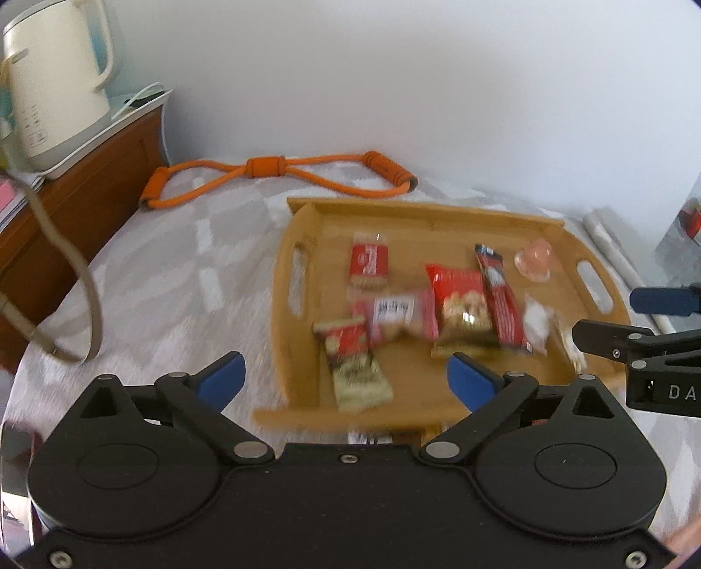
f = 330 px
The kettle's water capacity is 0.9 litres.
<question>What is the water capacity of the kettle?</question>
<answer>The kettle's water capacity is 0.9 litres.</answer>
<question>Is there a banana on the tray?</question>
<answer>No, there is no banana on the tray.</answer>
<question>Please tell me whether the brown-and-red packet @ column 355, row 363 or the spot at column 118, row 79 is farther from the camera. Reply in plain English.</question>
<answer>The spot at column 118, row 79, it's more distant.</answer>
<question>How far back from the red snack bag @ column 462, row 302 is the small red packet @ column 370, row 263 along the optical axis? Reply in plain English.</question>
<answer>It's 0.065 m farther away.</answer>
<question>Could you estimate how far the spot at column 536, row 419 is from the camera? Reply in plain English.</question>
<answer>Roughly 0.080 m.</answer>
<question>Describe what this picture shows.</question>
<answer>A black gripper with blue pads is in front of a wooden tray of small packets on a patterned cloth, with an orange rope-like item behind it and a kettle at the upper left.</answer>
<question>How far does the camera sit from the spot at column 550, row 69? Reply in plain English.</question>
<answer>Looks like 0.345 m.</answer>
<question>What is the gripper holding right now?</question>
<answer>Nothing, it is empty.</answer>
